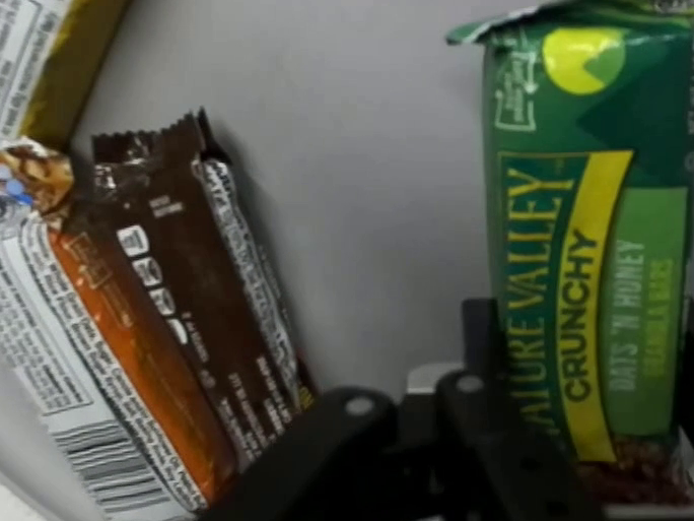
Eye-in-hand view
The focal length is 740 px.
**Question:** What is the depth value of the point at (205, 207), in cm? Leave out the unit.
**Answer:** 19.1

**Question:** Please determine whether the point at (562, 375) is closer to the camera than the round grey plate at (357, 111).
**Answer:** yes

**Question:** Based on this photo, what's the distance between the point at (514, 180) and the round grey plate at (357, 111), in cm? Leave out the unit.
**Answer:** 7.9

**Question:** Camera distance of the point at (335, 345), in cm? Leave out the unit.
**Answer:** 22.5

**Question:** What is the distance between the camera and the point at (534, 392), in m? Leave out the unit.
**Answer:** 0.145

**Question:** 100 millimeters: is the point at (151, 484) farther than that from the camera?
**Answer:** yes

